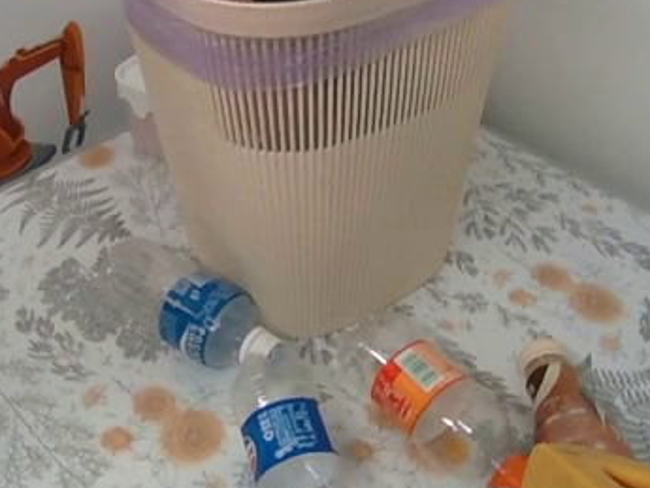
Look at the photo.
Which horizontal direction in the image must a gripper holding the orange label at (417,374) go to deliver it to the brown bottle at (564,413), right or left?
Right.
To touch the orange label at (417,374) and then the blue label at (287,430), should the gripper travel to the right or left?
Left.
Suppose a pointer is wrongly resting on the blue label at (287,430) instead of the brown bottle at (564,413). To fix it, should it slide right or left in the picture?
Right.
